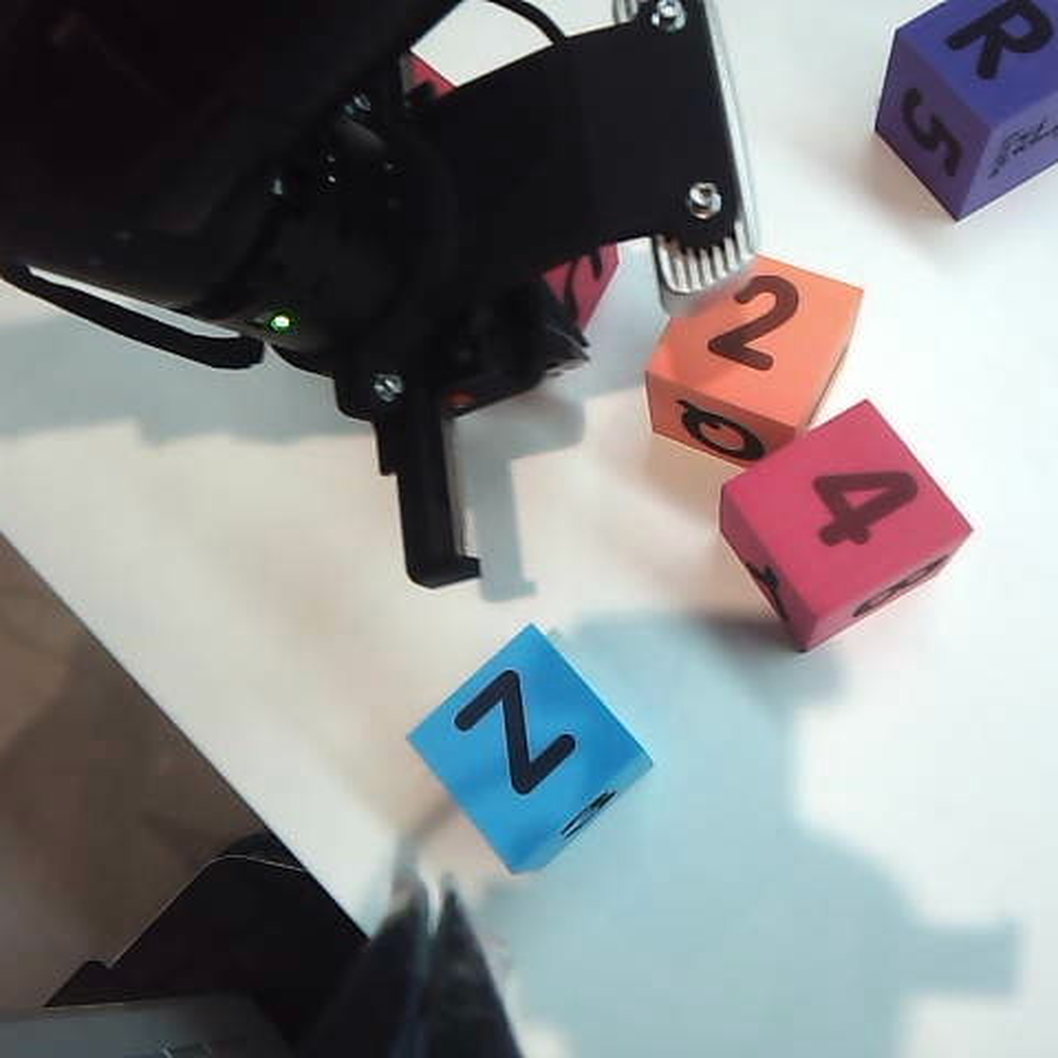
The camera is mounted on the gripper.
> Taking the purple cube at (992,87) as the fixed target, in which direction, right or left, must the orange block at (739,373) travel within the frame?
Right
> Which vertical direction in the frame gets the orange block at (739,373) over to the purple cube at (992,87)?
Up
> Is the orange block at (739,373) less wide than 0.04 m? Answer yes or no.
No
